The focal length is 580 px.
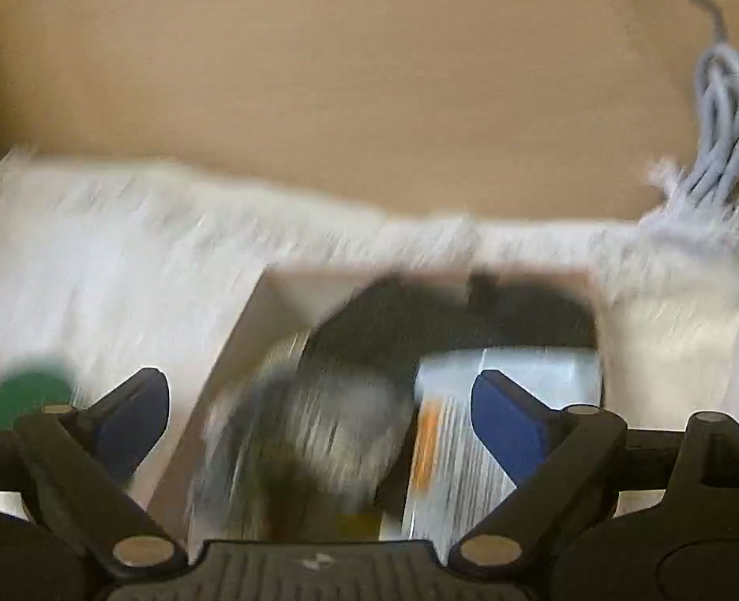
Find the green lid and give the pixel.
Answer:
(23, 401)

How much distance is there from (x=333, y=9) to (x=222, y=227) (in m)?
0.163

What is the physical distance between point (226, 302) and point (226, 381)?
0.107 metres

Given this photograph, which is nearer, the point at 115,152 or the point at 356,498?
the point at 356,498

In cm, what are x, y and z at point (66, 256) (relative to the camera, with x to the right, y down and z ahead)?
(-23.4, -3.1, 41.0)

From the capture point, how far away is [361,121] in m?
0.361

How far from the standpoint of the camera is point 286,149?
0.388 m

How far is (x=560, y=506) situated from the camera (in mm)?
69

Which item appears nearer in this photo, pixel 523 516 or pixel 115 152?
pixel 523 516

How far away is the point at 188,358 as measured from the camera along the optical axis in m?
0.389

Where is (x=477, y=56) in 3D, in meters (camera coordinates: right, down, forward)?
(0.065, -0.140, 0.316)

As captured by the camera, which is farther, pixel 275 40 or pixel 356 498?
pixel 275 40

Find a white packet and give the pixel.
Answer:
[469, 441]

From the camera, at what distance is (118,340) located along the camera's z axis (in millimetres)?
396

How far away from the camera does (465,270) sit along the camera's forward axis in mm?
294

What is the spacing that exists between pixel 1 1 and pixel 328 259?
35.5 cm

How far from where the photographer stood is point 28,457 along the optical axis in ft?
0.244

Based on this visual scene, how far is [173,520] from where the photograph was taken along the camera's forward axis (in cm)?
23.8

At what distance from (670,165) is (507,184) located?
0.345 feet

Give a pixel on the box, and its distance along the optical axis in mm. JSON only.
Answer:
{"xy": [248, 338], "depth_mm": 321}
